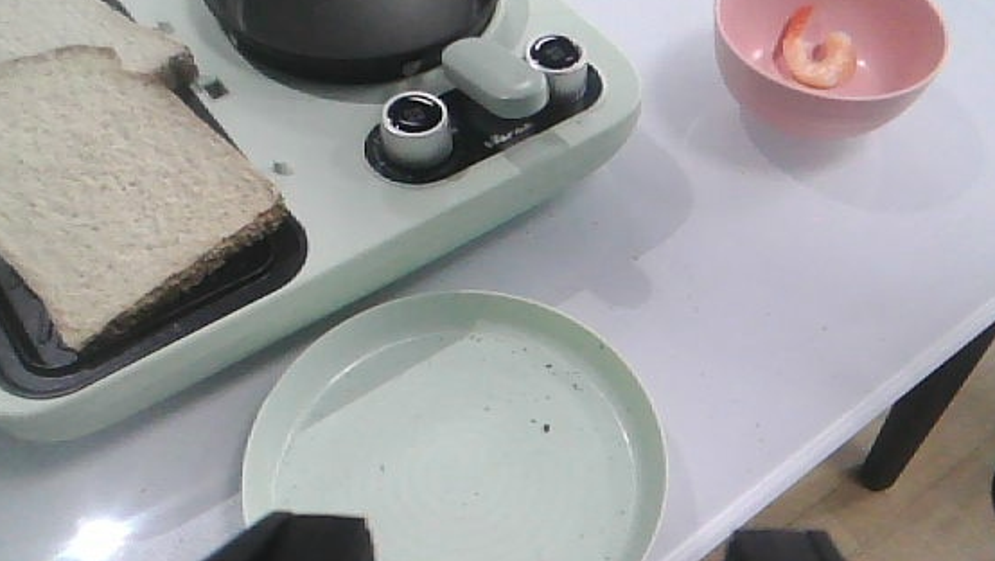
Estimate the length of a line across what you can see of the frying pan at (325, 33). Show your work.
Real span ≈ 12.7 cm
Edges: (228, 35), (476, 35)
Apparent span = 476 - 228 = 248 px
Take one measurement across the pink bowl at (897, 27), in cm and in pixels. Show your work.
Real span ≈ 12.4 cm
Edges: (719, 62), (942, 62)
Apparent span = 942 - 719 = 223 px
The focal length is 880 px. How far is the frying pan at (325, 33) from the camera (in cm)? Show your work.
Distance = focal length × real span / apparent span = 880 × 12.7 / 248 = 45.1 cm
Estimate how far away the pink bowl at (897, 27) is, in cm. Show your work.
Distance = focal length × real span / apparent span = 880 × 12.4 / 223 = 48.9 cm
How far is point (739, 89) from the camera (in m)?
0.505
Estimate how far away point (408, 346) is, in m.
0.436
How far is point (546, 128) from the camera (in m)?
0.446
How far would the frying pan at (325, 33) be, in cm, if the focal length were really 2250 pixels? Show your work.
Distance = focal length × real span / apparent span = 2250 × 12.7 / 248 = 115.2 cm
